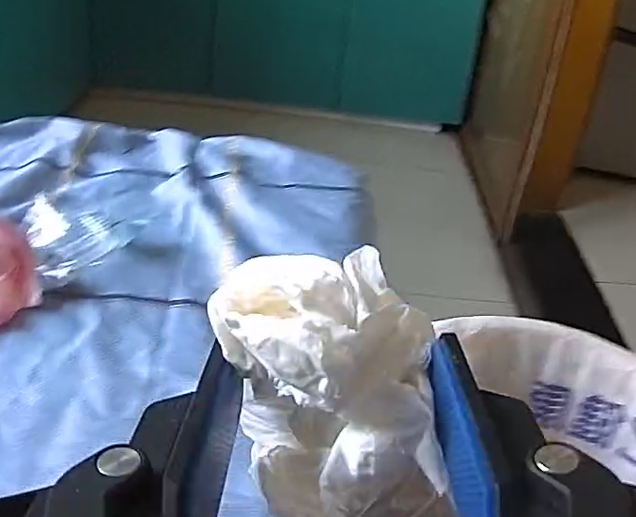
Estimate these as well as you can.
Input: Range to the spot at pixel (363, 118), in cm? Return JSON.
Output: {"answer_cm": 186.8}
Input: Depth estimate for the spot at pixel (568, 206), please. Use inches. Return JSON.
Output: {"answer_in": 62.5}
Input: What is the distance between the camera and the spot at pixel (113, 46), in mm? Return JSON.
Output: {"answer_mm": 1745}
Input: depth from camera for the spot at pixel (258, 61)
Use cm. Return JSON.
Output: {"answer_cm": 176.5}
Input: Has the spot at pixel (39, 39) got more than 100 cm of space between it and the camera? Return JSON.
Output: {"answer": true}
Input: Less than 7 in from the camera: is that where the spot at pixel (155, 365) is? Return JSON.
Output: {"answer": false}
